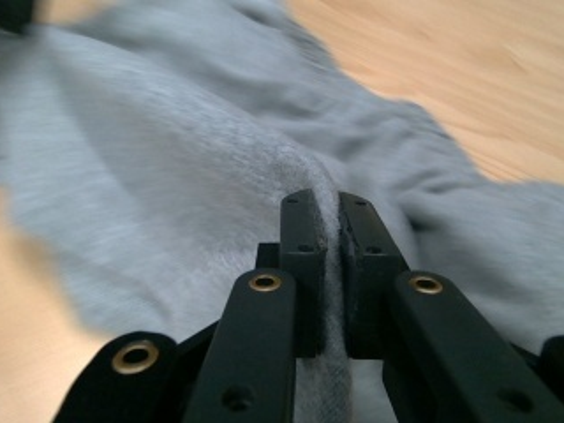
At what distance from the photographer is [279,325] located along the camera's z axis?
6.0 cm

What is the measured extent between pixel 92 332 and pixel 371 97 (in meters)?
0.192

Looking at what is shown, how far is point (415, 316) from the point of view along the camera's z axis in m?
0.062

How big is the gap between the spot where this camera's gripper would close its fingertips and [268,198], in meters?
0.039

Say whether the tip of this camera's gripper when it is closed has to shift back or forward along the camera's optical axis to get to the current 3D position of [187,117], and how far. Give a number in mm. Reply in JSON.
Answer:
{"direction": "forward", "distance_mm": 55}

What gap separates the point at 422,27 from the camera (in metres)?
0.270

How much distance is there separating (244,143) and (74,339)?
115 mm

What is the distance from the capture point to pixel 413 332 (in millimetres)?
61

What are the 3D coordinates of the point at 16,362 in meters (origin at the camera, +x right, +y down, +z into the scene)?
(-0.116, 0.066, 0.170)

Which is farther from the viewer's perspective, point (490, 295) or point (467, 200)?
point (467, 200)

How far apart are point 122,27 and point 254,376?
26.0 cm

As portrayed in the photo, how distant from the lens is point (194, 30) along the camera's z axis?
23.6 centimetres

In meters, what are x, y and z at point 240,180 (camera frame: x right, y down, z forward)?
(-0.017, -0.012, 0.155)

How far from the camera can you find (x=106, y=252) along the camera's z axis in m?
0.183

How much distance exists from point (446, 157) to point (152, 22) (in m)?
0.196

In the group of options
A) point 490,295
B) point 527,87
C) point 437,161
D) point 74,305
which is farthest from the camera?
point 527,87

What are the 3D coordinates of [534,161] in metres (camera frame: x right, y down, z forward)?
(0.137, -0.027, 0.202)

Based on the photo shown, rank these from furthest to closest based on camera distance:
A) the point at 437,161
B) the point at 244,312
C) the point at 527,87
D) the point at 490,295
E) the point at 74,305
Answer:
the point at 527,87, the point at 437,161, the point at 74,305, the point at 490,295, the point at 244,312

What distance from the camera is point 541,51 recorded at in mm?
246

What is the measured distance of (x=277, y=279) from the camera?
0.073 m

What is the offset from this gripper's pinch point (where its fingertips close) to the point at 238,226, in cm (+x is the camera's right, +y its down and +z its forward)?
(-2.9, 0.0, 4.6)

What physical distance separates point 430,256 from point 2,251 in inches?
8.40

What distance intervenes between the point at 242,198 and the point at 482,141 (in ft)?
0.473

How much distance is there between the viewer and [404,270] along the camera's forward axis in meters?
0.078

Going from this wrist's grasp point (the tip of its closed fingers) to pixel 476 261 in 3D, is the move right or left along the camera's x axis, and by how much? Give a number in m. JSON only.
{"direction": "right", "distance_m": 0.073}

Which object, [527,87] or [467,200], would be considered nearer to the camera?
[467,200]

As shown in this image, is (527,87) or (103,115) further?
(527,87)
